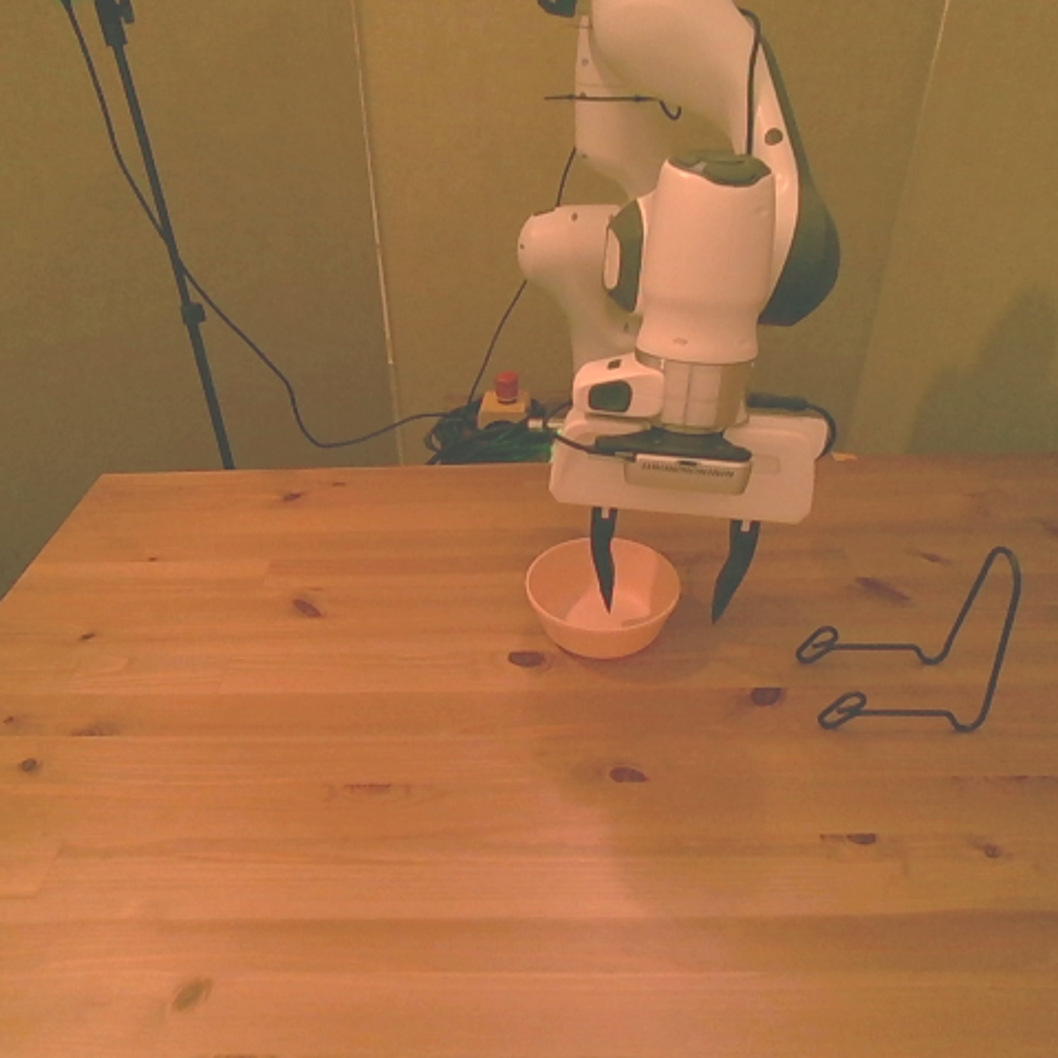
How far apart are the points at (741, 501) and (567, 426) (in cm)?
14.3
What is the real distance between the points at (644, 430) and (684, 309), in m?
0.098
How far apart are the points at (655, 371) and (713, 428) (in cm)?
5.8
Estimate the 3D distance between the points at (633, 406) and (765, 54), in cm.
33.0
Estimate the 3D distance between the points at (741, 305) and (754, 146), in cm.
20.6
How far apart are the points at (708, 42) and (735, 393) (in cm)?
30.6
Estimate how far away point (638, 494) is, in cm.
67.2
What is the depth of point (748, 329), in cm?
60.2
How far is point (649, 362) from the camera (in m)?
0.616
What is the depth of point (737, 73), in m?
0.703
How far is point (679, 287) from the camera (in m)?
0.582
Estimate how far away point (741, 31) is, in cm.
70.2
